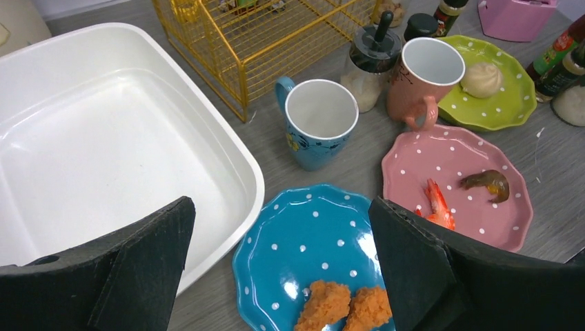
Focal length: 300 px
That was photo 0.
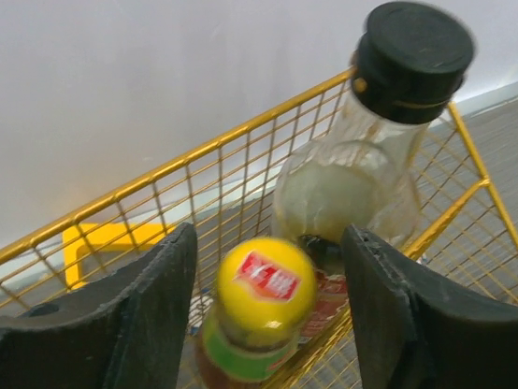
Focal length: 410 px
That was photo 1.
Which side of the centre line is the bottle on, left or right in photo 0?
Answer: Right
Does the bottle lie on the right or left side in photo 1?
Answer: Right
